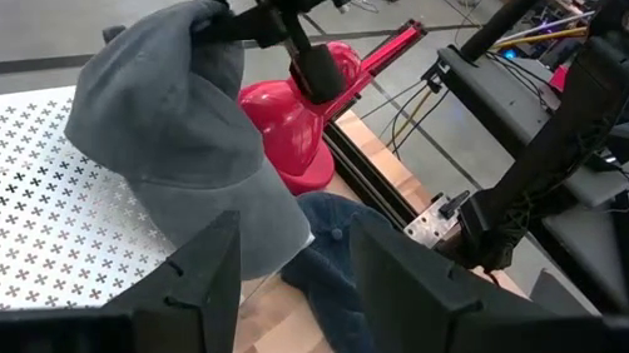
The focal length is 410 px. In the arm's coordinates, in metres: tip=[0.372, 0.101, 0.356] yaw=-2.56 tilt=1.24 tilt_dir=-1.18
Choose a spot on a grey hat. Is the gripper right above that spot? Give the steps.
Grey hat: pixel (158, 124)
Going straight down, the gripper lands: below the picture
Error right in the picture: about -0.036 m
Error up in the picture: about 0.151 m
Picture right, in the arm's axes = (cos(yaw), sin(yaw)) = (cos(-2.56), sin(-2.56)) = (-0.836, -0.549)
Picture up, in the arm's axes = (-sin(yaw), cos(yaw)) = (0.549, -0.836)
Move = error right * picture right + error up * picture up = -0.036 * (-0.836, -0.549) + 0.151 * (0.549, -0.836) = (0.113, -0.106) m
New position = tip + move = (0.372, 0.101) + (0.113, -0.106) = (0.485, -0.005) m
Length of the move = sqrt(0.113^2 + (-0.106)^2) = 0.155 m
Lined up (within 0.02 m)? 0.155 >= 0.02, so no
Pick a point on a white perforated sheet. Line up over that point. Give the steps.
White perforated sheet: pixel (5, 225)
Going straight down, the gripper lands: below the picture
Error right in the picture: about -0.101 m
Error up in the picture: about 0.100 m
Picture right, in the arm's axes = (cos(yaw), sin(yaw)) = (cos(-2.56), sin(-2.56)) = (-0.836, -0.549)
Picture up, in the arm's axes = (-sin(yaw), cos(yaw)) = (0.549, -0.836)
Move = error right * picture right + error up * picture up = -0.101 * (-0.836, -0.549) + 0.100 * (0.549, -0.836) = (0.139, -0.028) m
New position = tip + move = (0.372, 0.101) + (0.139, -0.028) = (0.511, 0.073) m
Length of the move = sqrt(0.139^2 + (-0.028)^2) = 0.142 m
Lined up before moving (within 0.02 m)? 0.142 >= 0.02, so no
